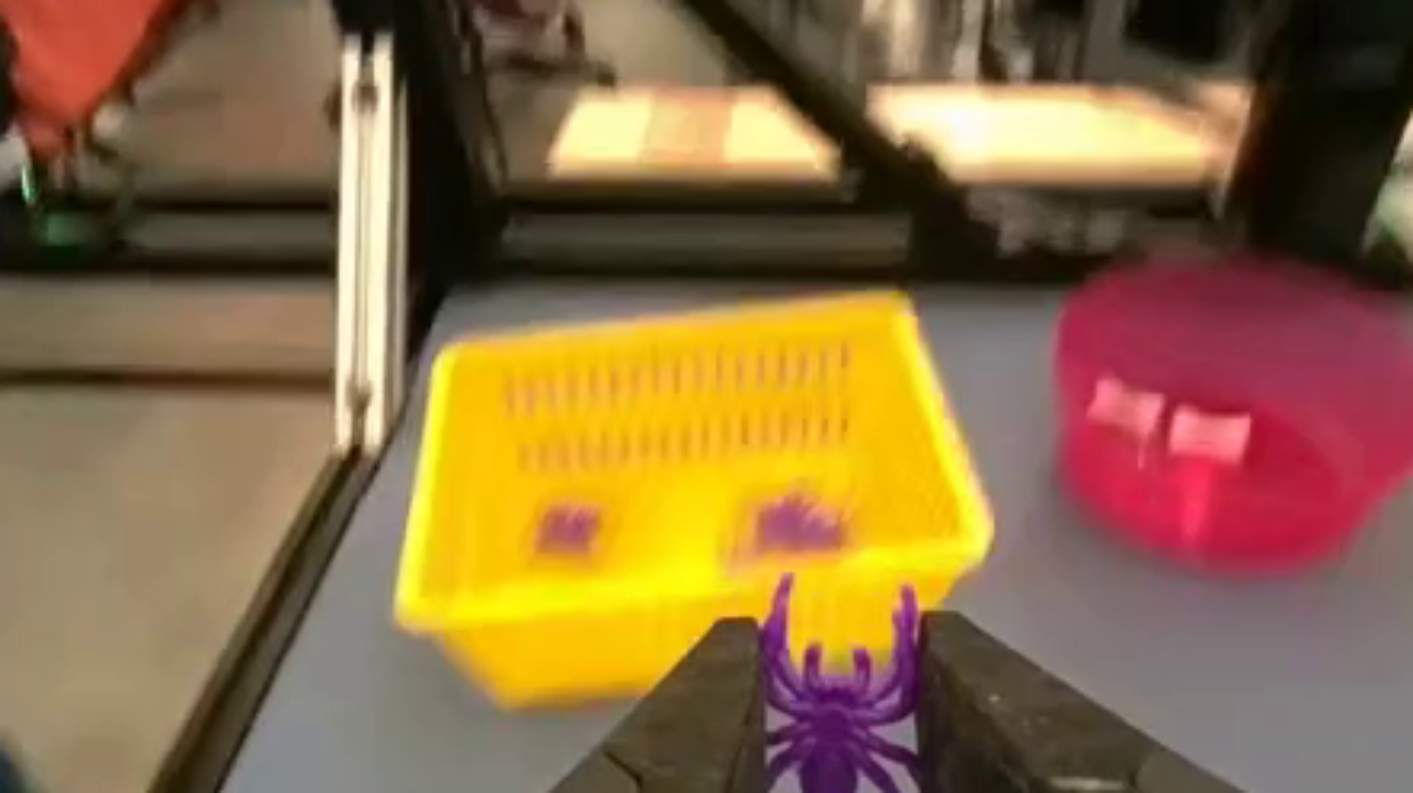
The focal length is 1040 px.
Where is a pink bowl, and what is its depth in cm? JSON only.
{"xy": [1254, 394], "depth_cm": 37.9}
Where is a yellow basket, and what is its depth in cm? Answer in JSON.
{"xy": [628, 433], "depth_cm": 35.8}
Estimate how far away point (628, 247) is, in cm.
45.8
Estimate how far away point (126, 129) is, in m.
2.41
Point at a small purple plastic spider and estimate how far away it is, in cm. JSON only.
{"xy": [842, 711], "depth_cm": 10.1}
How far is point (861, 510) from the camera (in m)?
0.35
